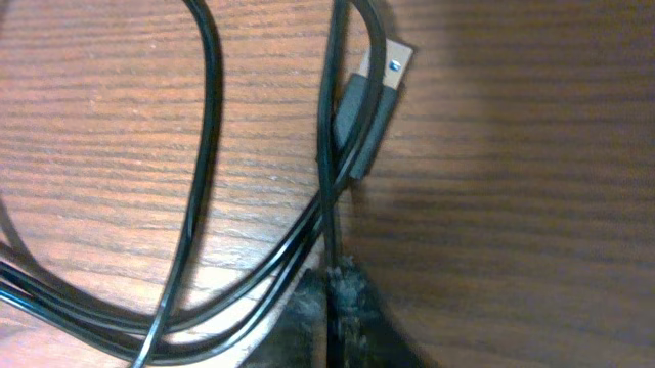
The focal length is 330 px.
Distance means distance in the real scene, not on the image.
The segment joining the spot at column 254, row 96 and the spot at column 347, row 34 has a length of 3.5 cm.
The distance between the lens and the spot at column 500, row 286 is 9.1 cm.
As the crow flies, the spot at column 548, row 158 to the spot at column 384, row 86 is 5.0 cm.
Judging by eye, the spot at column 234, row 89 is 10.9 cm from the camera.
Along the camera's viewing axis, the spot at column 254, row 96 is 10.8 cm out.
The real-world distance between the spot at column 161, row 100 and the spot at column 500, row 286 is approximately 12.1 cm.
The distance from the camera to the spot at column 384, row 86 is 9.8 cm.
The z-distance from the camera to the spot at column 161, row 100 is 11.3 cm.
